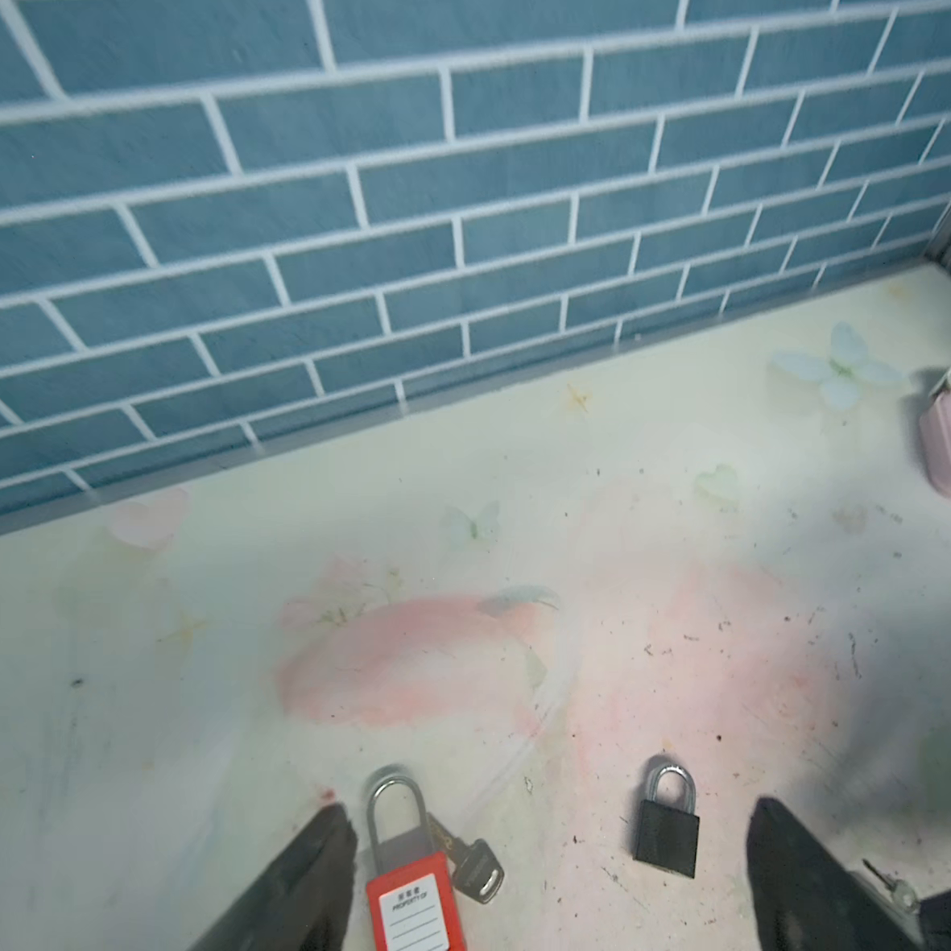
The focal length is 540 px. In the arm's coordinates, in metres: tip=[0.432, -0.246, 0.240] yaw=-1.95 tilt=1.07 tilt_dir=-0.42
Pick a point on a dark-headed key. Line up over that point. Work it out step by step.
Dark-headed key: at (476, 870)
Spot straight below the gripper: (507, 889)
Gap right in the picture ≈ -0.017 m
Gap up in the picture ≈ 0.008 m
Picture right, in the arm's axes = (cos(yaw), sin(yaw)) = (cos(-1.95), sin(-1.95)) = (-0.370, -0.929)
Picture up, in the arm's axes = (-sin(yaw), cos(yaw)) = (0.929, -0.370)
Move = gap right × picture right + gap up × picture up = -0.017 × (-0.370, -0.929) + 0.008 × (0.929, -0.370) = (0.014, 0.013) m
Goal = tip + move = (0.432, -0.246) + (0.014, 0.013) = (0.446, -0.233) m
Distance to move = √(0.014² + 0.013²) = 0.019 m
Lined up before moving (within 0.02 m)? 0.019 < 0.02, so yes
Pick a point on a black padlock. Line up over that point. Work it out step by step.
Black padlock: at (665, 827)
Spot straight below the gripper: (507, 889)
Gap right in the picture ≈ 0.083 m
Gap up in the picture ≈ 0.026 m
Picture right, in the arm's axes = (cos(yaw), sin(yaw)) = (cos(-1.95), sin(-1.95)) = (-0.370, -0.929)
Picture up, in the arm's axes = (-sin(yaw), cos(yaw)) = (0.929, -0.370)
Move = gap right × picture right + gap up × picture up = 0.083 × (-0.370, -0.929) + 0.026 × (0.929, -0.370) = (-0.007, -0.087) m
Goal = tip + move = (0.432, -0.246) + (-0.007, -0.087) = (0.425, -0.333) m
Distance to move = √((-0.007)² + (-0.087)²) = 0.087 m
Lined up before moving (within 0.02 m)? 0.087 ≥ 0.02, so no
